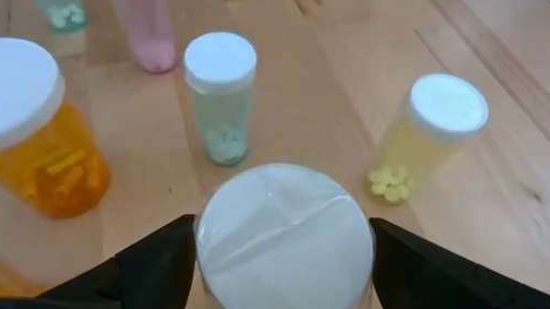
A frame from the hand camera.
Question: Let me know whether pixel 226,277 is farther from the camera than 6 cm.
Answer: yes

Question: Let me know whether pixel 443,187 is farther from the camera than 8.4 cm.
Answer: yes

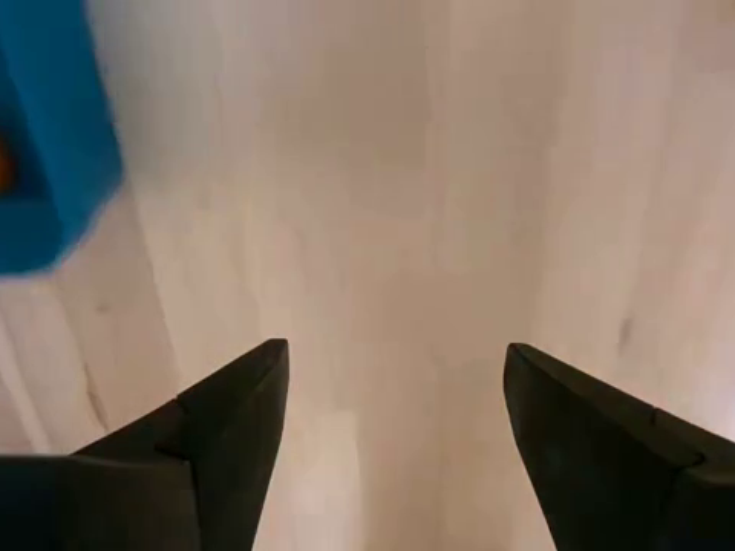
Question: Let me know whether pixel 518,507 is farther from the camera than 20 cm.
Answer: yes

Question: Let me know whether pixel 207,519 is farther from the camera than 10 cm.
Answer: no

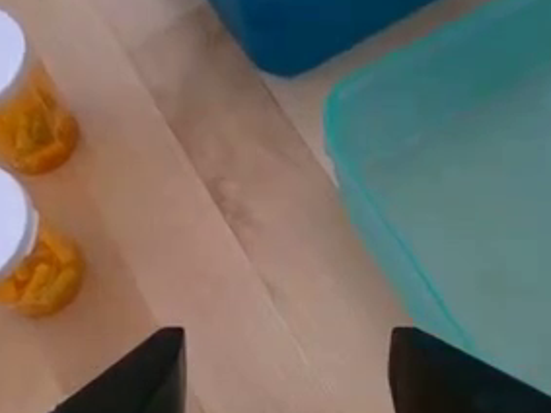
Question: Let me know whether pixel 154,260 is farther from the camera than 20 cm.
Answer: yes

Question: Let me know whether pixel 49,180 is farther from the camera than 54 cm.
Answer: no

